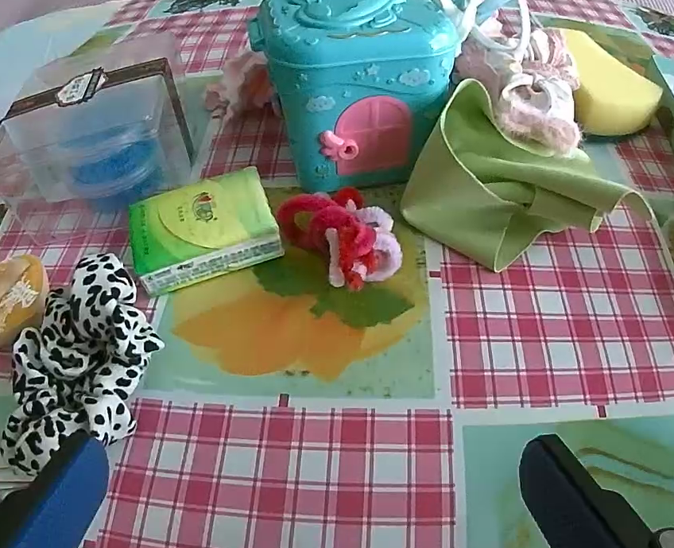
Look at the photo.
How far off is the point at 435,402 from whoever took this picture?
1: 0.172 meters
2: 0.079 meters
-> 1
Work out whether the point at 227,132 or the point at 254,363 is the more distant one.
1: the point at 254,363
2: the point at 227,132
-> 2
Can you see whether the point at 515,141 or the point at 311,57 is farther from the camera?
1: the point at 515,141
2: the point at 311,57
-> 1
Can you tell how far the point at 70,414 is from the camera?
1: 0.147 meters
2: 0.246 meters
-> 1
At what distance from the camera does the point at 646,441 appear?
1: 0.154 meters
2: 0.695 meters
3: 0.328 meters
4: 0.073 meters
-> 1
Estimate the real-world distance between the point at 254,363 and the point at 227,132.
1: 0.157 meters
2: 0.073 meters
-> 1
